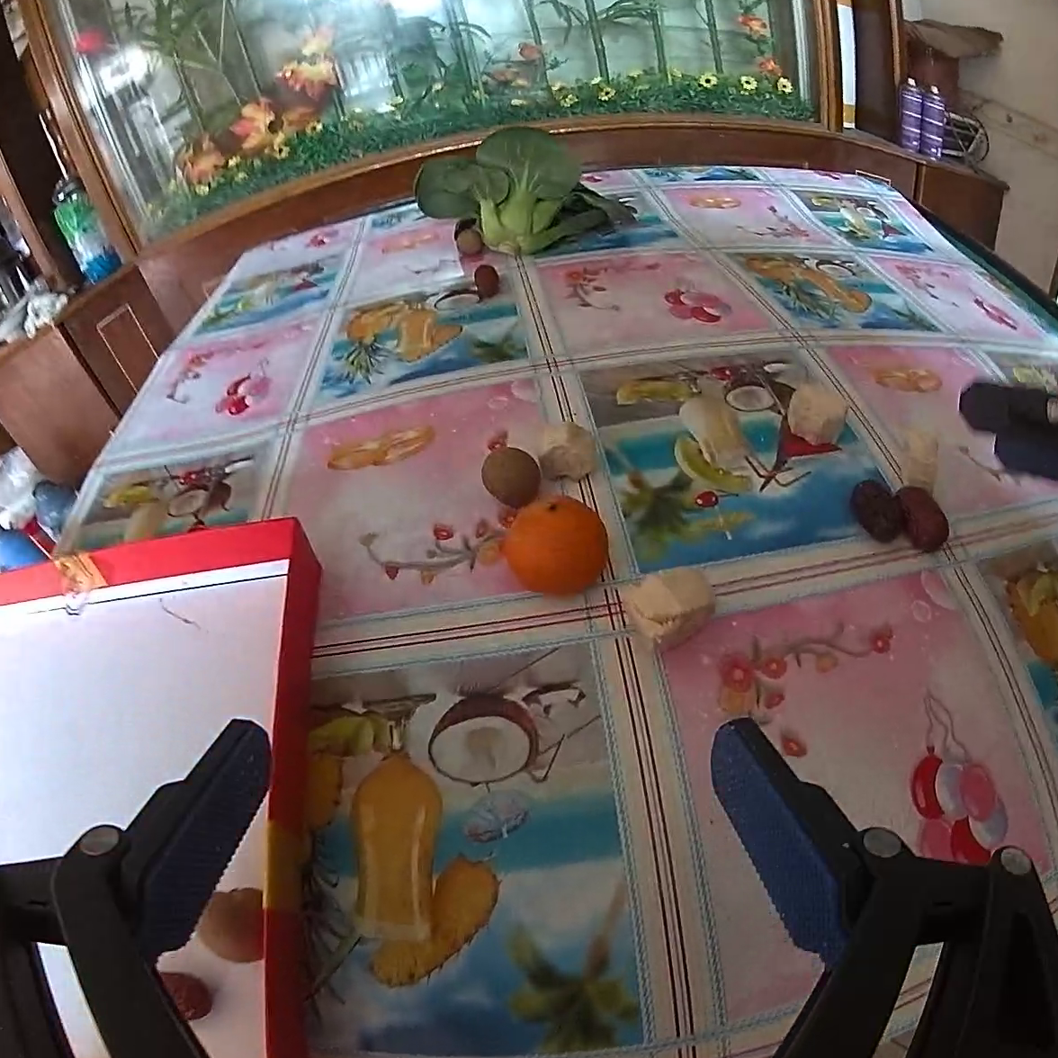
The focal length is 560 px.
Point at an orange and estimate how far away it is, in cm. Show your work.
Position in the image: (557, 545)
Edge pixels: (512, 523), (603, 569)
Size in the image = √((603 − 512)² + (569 − 523)²) = 102 px
True size ≈ 3.3 cm
Depth = focal length × true size ÷ size in the image = 560 × 3.3 ÷ 102 = 18.1 cm
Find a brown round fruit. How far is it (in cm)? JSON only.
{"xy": [927, 525], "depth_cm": 16.2}
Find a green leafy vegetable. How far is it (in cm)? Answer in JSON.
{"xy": [522, 188], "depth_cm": 33.6}
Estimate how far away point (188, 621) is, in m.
0.205
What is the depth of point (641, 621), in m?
0.158
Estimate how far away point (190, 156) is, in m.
0.881
